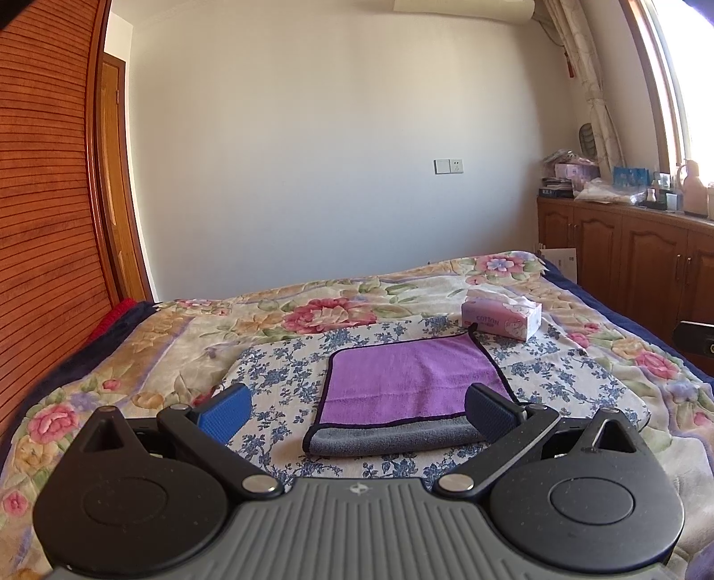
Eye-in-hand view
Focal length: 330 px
Input: Checking: how far is the purple towel at 413,379 from the pink tissue box at 502,319?
Output: 0.240 m
Input: In terms of distance from the camera, by what margin does the spot at 110,350 exceed the blue-flowered cloth at 276,379?
Output: 0.102 m
Input: Depth to the spot at 579,146, please.
Output: 1.694 m
Input: What's the distance to the pink tissue box at 502,319 from the camera position?
Output: 0.626 m
Input: Guess how far the purple towel at 413,379 is from the lens.
Output: 0.530 m
Input: Report the point-to-point distance between the spot at 247,144 and the spot at 110,350.
Output: 1.444 m
